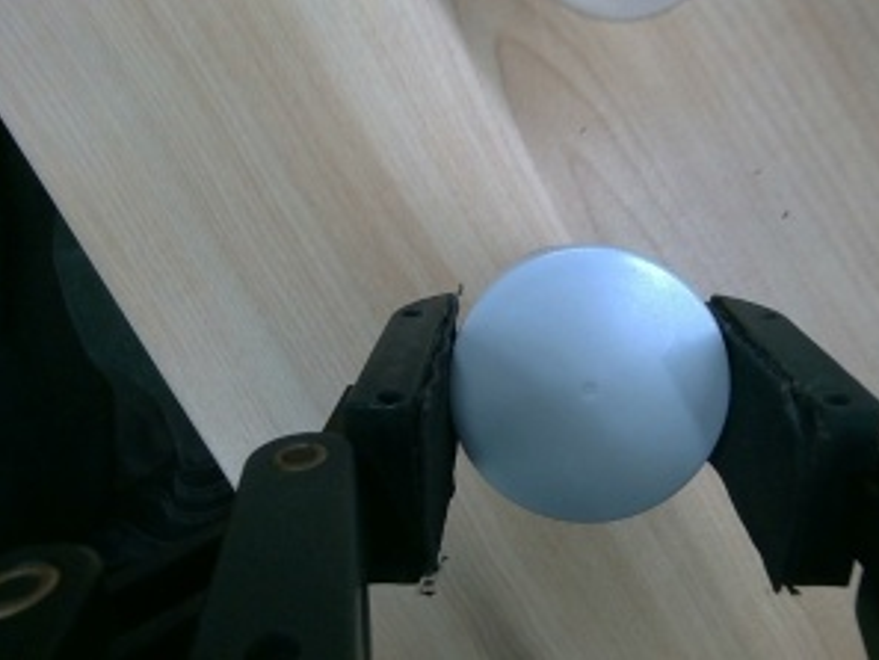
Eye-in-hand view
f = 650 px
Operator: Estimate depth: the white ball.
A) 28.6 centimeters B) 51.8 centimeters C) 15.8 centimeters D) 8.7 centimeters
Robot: D
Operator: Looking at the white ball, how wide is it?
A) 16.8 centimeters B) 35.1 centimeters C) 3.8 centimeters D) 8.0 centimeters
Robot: C
